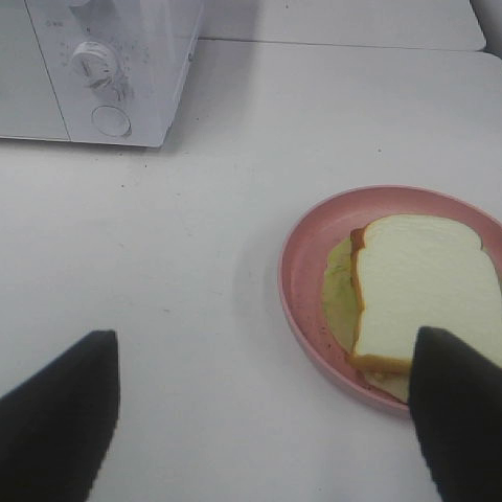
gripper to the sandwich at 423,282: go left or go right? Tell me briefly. The sandwich at 423,282 is positioned to the gripper's right.
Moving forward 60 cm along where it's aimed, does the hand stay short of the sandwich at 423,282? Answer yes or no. no
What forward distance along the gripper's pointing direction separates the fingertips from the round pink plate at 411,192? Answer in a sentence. To be level with the round pink plate at 411,192, the gripper must still advance 34.8 cm.
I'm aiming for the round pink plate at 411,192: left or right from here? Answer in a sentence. From the hand's current position, the round pink plate at 411,192 is to the right.
